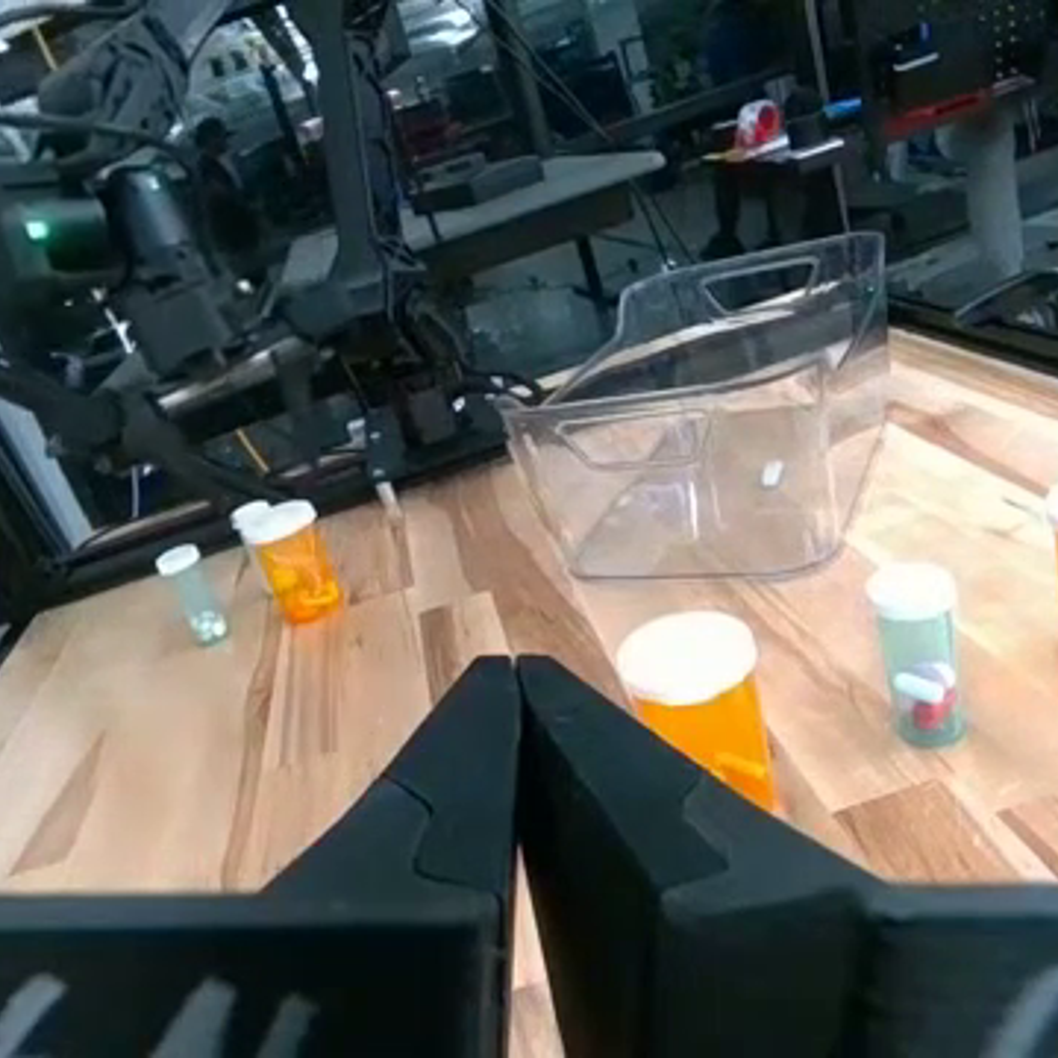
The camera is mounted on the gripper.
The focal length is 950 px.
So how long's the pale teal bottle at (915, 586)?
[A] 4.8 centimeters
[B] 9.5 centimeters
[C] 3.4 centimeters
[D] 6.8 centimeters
[D] 6.8 centimeters
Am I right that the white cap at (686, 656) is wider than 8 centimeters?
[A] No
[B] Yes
[A] No
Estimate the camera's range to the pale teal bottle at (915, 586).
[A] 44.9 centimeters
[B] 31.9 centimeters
[B] 31.9 centimeters
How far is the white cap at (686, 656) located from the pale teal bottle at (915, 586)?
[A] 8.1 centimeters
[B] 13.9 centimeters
[A] 8.1 centimeters
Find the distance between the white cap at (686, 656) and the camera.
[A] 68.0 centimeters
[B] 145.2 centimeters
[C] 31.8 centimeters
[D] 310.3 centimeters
[C] 31.8 centimeters
